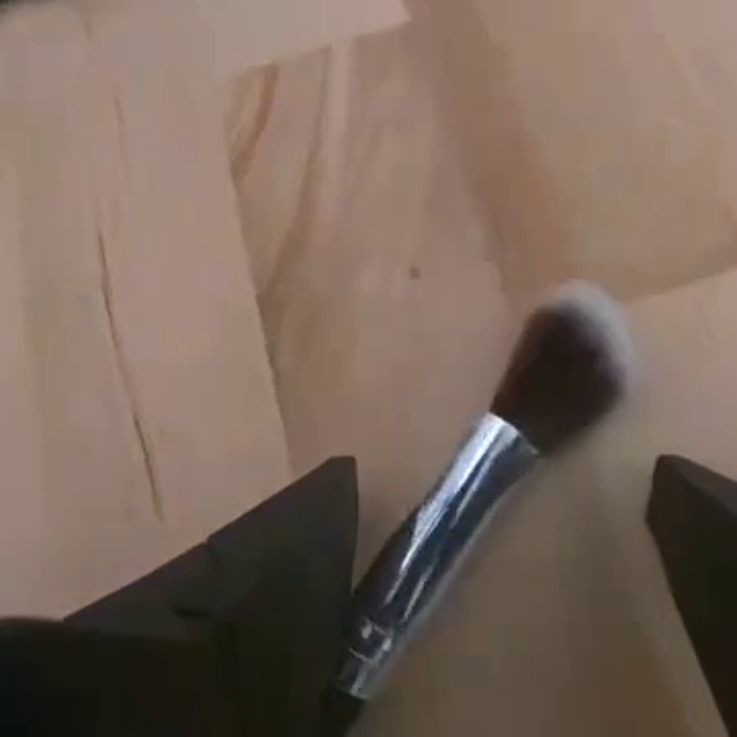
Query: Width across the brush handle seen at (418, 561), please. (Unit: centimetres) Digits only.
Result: 1.1
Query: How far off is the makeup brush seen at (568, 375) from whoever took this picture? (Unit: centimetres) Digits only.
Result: 11.0
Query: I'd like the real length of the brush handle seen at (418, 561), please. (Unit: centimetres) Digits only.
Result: 4.6
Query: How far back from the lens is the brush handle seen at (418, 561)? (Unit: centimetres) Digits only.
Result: 9.9
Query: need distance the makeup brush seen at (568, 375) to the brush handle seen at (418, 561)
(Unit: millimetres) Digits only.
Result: 38
